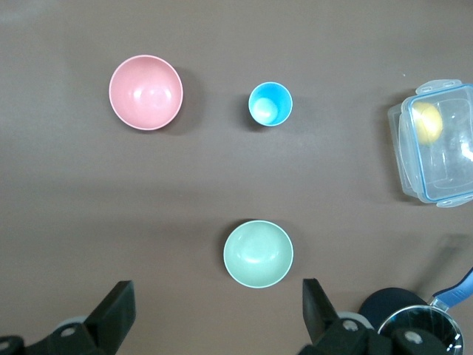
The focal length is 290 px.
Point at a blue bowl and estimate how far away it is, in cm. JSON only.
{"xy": [270, 103], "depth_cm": 55.6}
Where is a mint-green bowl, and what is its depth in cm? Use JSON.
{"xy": [259, 251], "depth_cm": 59.4}
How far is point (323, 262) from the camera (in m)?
0.603
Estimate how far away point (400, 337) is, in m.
0.095
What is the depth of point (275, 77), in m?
0.563
